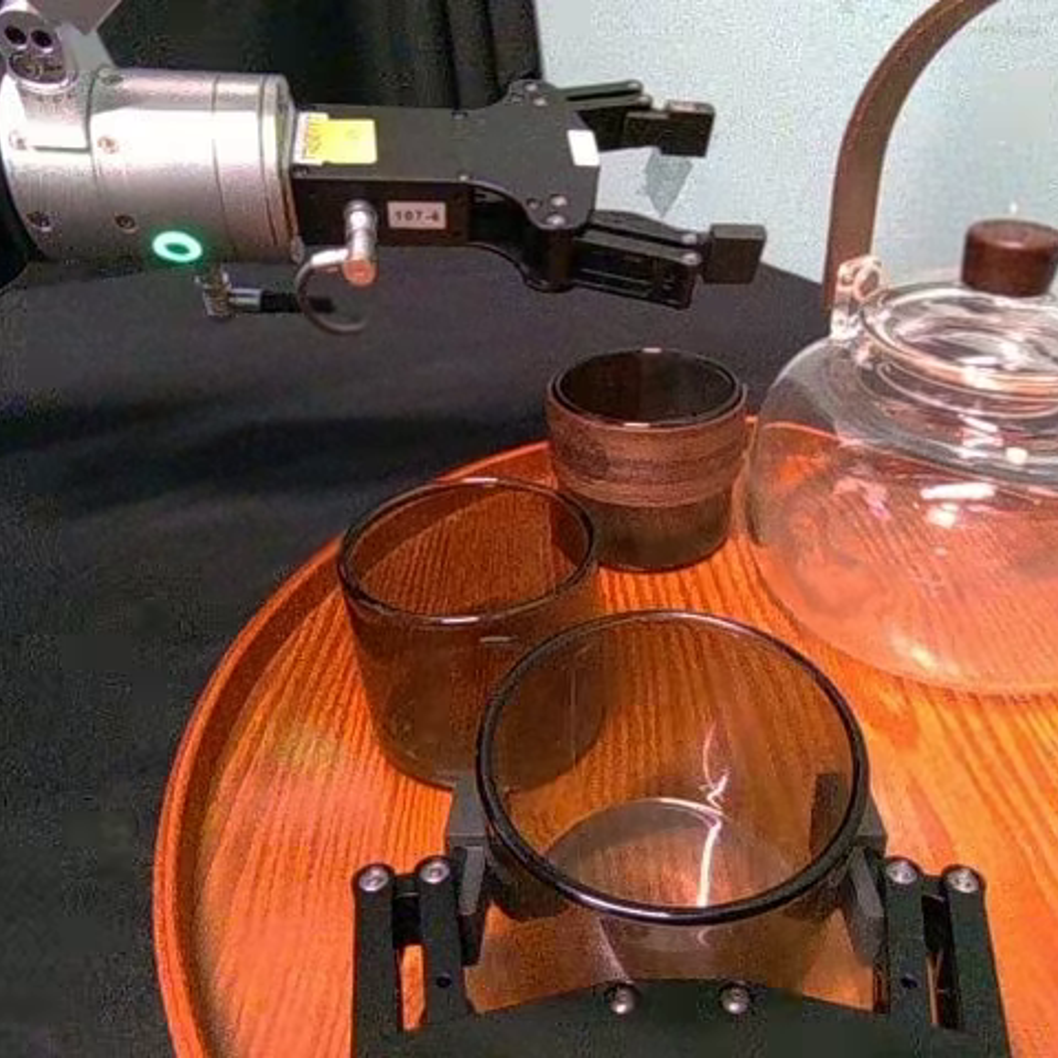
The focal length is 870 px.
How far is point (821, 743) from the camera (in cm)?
17.4
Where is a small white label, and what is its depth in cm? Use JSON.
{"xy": [422, 217], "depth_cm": 28.0}
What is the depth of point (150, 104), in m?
0.251
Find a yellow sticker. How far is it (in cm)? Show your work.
Pixel: (342, 139)
Endpoints: (298, 138), (375, 138)
Apparent size = 375 − 298 = 77 px
Actual size ≈ 2.4 cm
Depth = focal length × actual size ÷ apparent size = 870 × 2.4 ÷ 77 = 27.1 cm
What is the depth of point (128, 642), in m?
0.287
